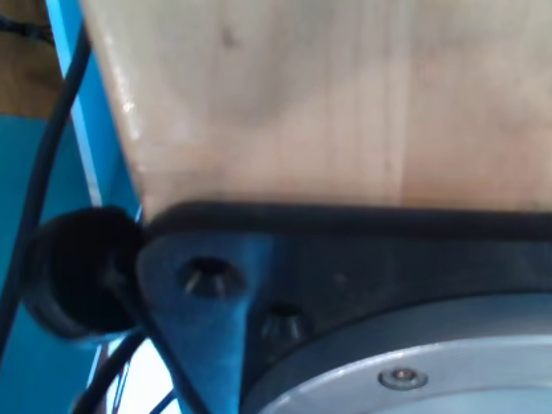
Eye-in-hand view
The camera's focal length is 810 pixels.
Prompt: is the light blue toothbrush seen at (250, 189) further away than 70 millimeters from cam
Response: no light blue toothbrush visible

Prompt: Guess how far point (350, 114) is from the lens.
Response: 116 millimeters

